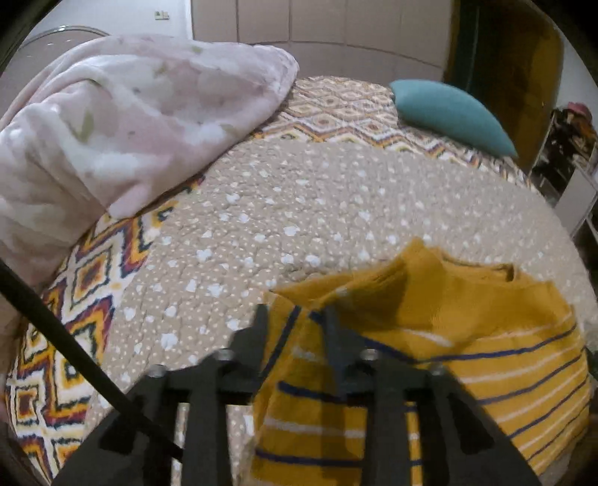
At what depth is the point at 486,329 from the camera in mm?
139

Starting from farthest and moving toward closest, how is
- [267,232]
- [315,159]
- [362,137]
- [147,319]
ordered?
[362,137] > [315,159] > [267,232] > [147,319]

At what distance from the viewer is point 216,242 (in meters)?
0.235

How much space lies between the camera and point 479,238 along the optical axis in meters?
0.247

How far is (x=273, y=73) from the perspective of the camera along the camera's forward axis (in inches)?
18.61

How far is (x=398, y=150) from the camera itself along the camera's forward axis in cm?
40.3

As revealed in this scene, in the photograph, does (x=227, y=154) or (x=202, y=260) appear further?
(x=227, y=154)

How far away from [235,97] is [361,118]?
342mm

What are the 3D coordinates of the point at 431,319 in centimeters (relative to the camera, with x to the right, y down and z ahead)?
(10.7, 5.5, 15.4)

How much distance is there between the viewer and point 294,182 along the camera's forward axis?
30.8cm

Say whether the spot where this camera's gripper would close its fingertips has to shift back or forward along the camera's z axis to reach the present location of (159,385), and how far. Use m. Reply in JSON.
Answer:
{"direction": "back", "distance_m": 0.074}

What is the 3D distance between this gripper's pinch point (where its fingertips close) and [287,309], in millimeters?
39

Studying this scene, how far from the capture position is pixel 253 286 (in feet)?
0.668

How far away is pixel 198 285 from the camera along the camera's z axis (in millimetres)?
201

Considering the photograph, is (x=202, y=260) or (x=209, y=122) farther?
(x=209, y=122)

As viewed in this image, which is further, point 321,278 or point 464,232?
point 464,232

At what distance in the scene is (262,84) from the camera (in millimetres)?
429

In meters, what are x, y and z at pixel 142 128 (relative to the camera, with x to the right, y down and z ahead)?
(-0.205, -0.163, 0.225)

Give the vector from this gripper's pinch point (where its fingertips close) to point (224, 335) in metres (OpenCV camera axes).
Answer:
(-0.058, 0.034, 0.041)

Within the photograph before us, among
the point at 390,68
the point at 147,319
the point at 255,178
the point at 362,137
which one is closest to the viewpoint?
the point at 147,319

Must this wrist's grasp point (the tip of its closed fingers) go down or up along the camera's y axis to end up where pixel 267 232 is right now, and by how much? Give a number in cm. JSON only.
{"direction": "up", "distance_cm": 5.5}

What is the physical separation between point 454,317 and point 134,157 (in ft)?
1.271

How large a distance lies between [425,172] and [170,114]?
42.8 cm

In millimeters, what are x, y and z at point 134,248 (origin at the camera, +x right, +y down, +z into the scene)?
(-203, -3, 237)

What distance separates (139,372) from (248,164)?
1.037ft

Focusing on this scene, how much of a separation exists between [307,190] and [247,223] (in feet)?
0.305

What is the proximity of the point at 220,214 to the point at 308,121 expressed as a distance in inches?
14.80
